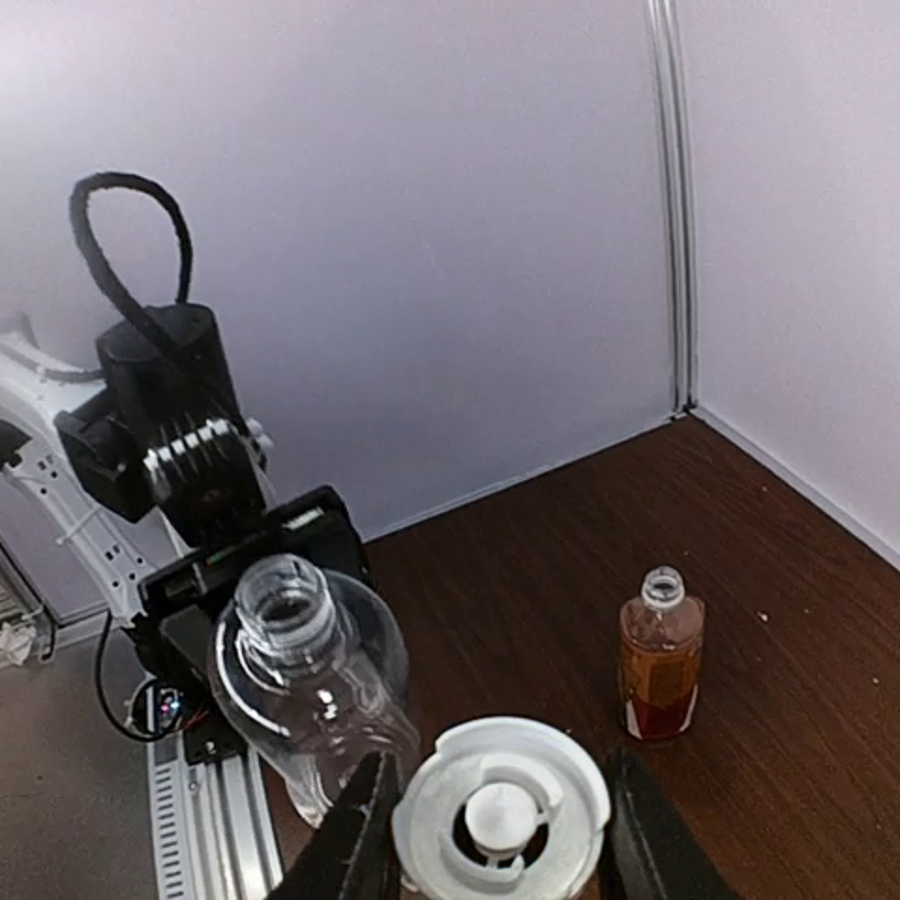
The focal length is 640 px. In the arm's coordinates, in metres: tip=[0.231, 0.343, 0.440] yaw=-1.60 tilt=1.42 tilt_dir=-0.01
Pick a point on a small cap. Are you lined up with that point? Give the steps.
Small cap: at (501, 810)
Spot straight below the gripper: (497, 786)
Gap right in the image ≈ 0.002 m
Gap up in the image ≈ -0.007 m
Image right, in the arm's axes = (cos(yaw), sin(yaw)) = (cos(-1.60), sin(-1.60)) = (-0.029, -1.000)
Image up, in the arm's axes = (-sin(yaw), cos(yaw)) = (1.000, -0.029)
Move = gap right × image right + gap up × image up = 0.002 × (-0.029, -1.000) + (-0.007) × (1.000, -0.029) = (-0.007, -0.002) m
Target = tip + move = (0.231, 0.343) + (-0.007, -0.002) = (0.224, 0.341) m
Distance to move = √((-0.007)² + (-0.002)²) = 0.007 m
Lined up (within 0.02 m)? 0.007 < 0.02, so yes
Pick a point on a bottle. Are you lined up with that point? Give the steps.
Bottle: at (310, 655)
Spot straight below the gripper: (497, 786)
Gap right in the image ≈ -0.059 m
Gap up in the image ≈ 0.064 m
Image right, in the arm's axes = (cos(yaw), sin(yaw)) = (cos(-1.60), sin(-1.60)) = (-0.029, -1.000)
Image up, in the arm's axes = (-sin(yaw), cos(yaw)) = (1.000, -0.029)
Move = gap right × image right + gap up × image up = -0.059 × (-0.029, -1.000) + 0.064 × (1.000, -0.029) = (0.066, 0.057) m
Target = tip + move = (0.231, 0.343) + (0.066, 0.057) = (0.297, 0.400) m
Distance to move = √(0.066² + 0.057²) = 0.087 m
Lined up (within 0.02 m)? 0.087 ≥ 0.02, so no
